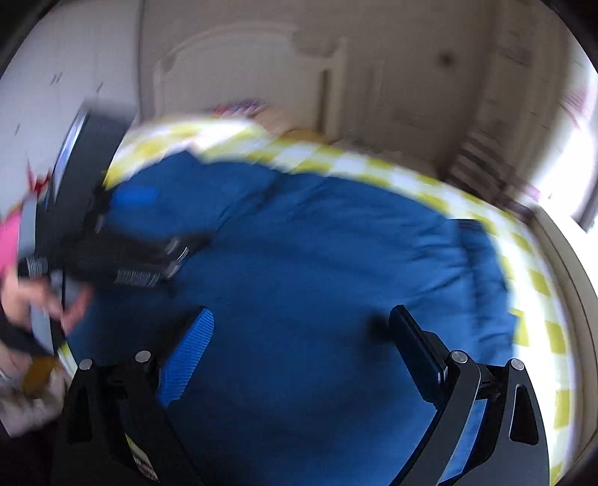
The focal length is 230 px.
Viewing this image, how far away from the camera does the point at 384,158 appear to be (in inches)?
36.02

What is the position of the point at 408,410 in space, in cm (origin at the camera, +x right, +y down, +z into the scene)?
(5.3, 8.1, 8.5)

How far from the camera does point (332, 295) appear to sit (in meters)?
0.135

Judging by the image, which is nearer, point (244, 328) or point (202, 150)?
point (244, 328)

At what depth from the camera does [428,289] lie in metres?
0.142

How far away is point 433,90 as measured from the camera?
0.761 m

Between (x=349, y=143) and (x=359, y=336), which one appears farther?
(x=349, y=143)

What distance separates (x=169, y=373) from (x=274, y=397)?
0.051m

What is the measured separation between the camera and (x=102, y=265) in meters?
0.106

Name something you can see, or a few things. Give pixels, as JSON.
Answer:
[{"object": "jacket", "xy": [318, 243]}]

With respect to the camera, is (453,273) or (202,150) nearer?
(453,273)

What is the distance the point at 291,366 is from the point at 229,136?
0.571 meters

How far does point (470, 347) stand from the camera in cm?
11.0

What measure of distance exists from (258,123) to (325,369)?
1078 millimetres

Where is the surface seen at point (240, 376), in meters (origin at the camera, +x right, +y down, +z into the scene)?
(-0.030, 0.062, 0.097)

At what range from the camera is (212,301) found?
12.6 centimetres

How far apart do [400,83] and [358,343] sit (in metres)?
1.165

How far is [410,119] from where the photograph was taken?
0.906 m
